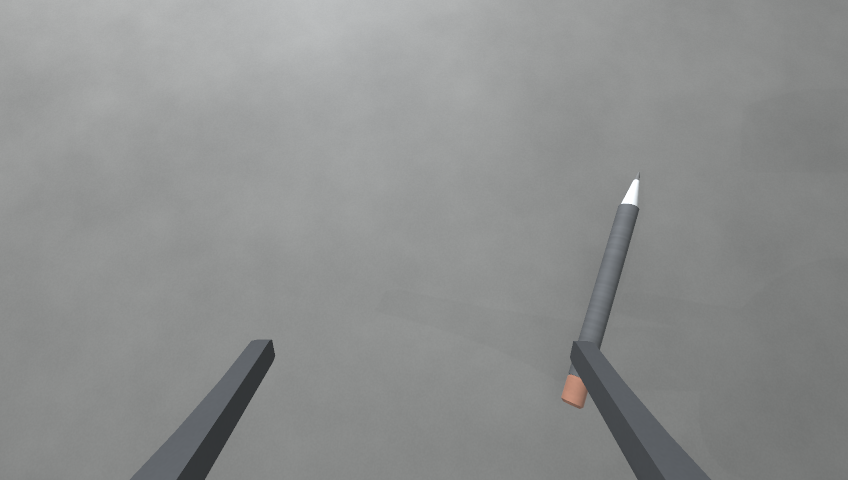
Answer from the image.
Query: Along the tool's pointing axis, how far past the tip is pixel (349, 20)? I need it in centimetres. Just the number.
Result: 13.0
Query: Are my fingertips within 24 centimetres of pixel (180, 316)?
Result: yes
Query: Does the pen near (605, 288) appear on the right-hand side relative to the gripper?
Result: yes
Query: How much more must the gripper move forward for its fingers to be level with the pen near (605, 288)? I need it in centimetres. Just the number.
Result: 3.3
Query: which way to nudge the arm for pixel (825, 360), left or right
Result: right
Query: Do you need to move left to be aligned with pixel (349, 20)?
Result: yes
